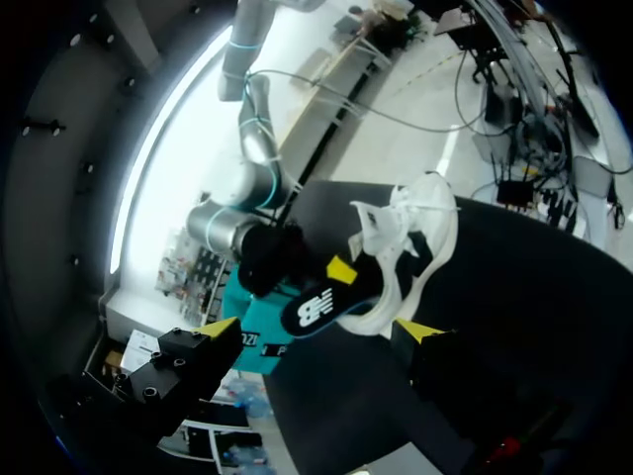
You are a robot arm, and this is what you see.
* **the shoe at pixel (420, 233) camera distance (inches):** 10.7
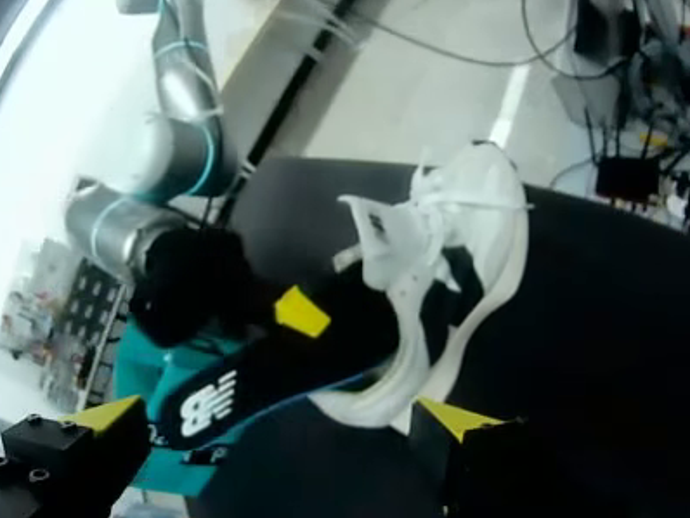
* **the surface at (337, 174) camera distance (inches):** 23.9
